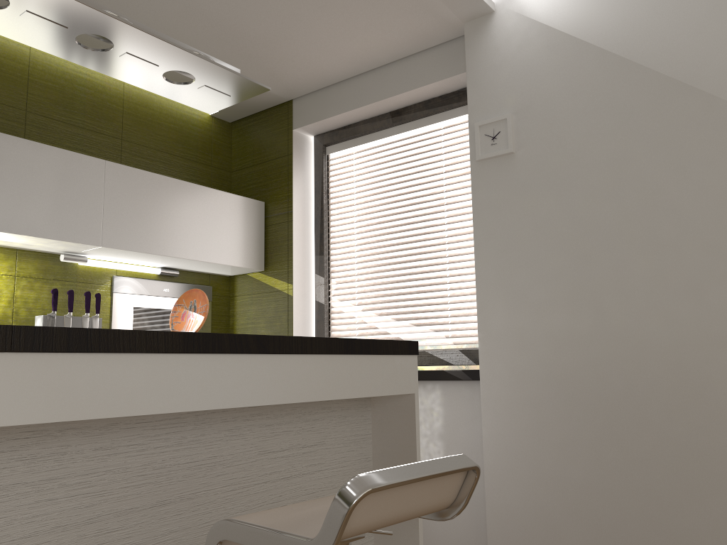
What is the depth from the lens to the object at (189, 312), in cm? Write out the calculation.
Edges: (191, 289), (191, 332)
True size across the view ≈ 15.0 cm
Size in the image = 332 − 289 = 43 px
Focal length ≈ 630 px
Distance = focal length × true size ÷ size in the image = 630 × 15.0 ÷ 43 = 219.8 cm
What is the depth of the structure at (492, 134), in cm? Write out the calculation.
Edges: (512, 115), (476, 159)
True size across the view ≈ 25.9 cm
Size in the image = √((512 − 476)² + (159 − 115)²) = 57 px
Distance = focal length × true size ÷ size in the image = 630 × 25.9 ÷ 57 = 286.3 cm
